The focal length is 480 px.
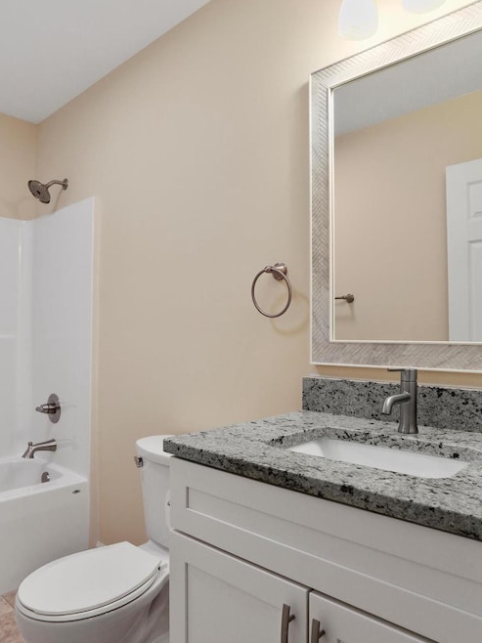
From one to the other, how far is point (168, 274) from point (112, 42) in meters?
1.13

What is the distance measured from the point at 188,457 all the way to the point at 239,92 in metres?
1.40

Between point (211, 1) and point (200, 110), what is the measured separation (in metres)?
0.43

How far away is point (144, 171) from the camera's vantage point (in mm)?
2255

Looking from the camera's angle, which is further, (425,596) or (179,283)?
(179,283)

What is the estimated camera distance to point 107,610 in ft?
4.60

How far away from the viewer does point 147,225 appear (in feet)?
7.31

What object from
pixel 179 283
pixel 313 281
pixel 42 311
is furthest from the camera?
pixel 42 311

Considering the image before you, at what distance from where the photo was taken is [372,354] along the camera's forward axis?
4.56 ft

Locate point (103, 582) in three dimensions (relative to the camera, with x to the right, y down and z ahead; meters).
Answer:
(-0.44, 0.83, 1.53)

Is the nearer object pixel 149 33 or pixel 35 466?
pixel 149 33

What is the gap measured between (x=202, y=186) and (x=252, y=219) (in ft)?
1.08

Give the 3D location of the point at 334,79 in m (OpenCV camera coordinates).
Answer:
(0.29, -0.75, 1.49)

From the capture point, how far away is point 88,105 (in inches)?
105

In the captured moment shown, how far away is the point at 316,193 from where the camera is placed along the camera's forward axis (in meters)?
1.53

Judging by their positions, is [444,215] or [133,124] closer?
[444,215]

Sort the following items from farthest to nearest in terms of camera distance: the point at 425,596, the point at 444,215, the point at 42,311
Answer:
the point at 42,311 > the point at 444,215 > the point at 425,596

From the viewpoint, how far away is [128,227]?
2.34m

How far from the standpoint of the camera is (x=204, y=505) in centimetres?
103

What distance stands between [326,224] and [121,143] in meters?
1.37

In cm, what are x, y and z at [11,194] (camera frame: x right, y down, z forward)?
(-145, -80, 307)

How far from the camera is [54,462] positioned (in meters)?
2.76

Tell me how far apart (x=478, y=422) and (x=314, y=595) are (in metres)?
0.61
